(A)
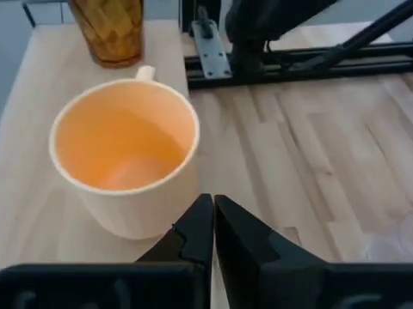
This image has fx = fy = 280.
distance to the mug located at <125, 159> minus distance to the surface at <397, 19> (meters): -0.268
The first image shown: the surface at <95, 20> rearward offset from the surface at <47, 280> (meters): 0.241
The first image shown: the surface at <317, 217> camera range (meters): 0.392
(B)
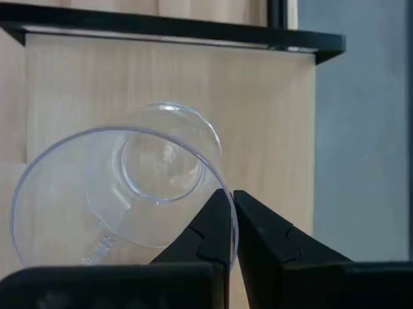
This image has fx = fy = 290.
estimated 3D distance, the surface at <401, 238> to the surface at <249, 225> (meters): 1.563
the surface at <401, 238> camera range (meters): 1.319
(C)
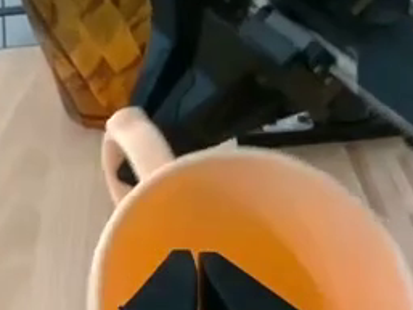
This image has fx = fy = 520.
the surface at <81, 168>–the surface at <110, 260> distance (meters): 0.183
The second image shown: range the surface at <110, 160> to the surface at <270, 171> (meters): 0.111
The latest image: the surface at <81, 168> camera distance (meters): 0.309
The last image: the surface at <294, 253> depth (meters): 0.163
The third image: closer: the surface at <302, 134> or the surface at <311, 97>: surface at <311, 97>
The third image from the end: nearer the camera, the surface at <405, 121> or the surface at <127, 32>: surface at <127, 32>
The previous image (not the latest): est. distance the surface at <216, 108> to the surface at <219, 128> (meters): 0.014
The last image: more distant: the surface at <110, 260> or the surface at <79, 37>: surface at <79, 37>
